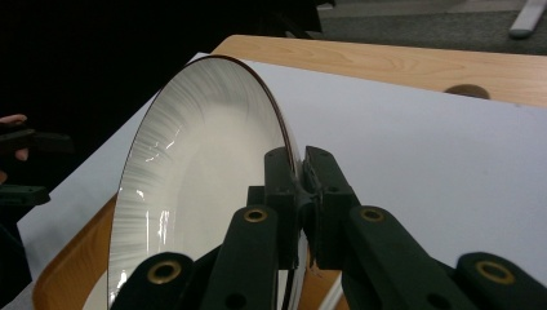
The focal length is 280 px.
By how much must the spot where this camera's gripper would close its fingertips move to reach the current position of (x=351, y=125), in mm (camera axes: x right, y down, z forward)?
(89, -42, 235)

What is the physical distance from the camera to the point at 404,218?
0.257 meters

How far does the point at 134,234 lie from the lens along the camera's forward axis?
19.5cm

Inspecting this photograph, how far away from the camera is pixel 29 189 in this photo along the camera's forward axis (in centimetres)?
28.9

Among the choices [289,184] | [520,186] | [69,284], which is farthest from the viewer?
[69,284]

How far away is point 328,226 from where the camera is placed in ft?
0.247

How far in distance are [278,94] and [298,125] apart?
0.279 ft

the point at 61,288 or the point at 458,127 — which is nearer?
the point at 458,127

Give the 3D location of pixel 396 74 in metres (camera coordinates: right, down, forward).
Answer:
(0.176, -0.114, 0.398)

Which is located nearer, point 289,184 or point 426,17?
point 289,184

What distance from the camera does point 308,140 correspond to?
0.361m

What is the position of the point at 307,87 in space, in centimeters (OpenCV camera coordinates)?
(5.3, -10.2, 42.5)

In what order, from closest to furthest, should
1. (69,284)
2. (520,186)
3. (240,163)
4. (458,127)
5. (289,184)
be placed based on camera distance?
1. (289,184)
2. (240,163)
3. (520,186)
4. (458,127)
5. (69,284)

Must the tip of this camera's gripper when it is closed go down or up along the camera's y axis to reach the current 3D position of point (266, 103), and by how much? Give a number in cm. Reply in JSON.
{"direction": "up", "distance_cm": 3.3}

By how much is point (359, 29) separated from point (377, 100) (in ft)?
4.821

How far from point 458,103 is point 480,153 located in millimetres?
68

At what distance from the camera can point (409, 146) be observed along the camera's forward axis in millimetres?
300

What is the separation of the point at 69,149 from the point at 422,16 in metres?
1.698

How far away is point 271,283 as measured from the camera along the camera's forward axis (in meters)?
0.050

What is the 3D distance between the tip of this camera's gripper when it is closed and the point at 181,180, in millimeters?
115

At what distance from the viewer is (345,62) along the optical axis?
0.457 m

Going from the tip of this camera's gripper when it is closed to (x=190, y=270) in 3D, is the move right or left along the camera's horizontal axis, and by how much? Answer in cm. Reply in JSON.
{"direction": "left", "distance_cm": 2.5}

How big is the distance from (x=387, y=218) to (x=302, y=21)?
62.04 inches

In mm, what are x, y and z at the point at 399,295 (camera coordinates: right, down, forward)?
(21, 23, 46)

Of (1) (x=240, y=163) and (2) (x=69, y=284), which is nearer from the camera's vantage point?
(1) (x=240, y=163)

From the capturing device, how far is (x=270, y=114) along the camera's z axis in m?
0.146

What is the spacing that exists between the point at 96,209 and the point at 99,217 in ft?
0.119
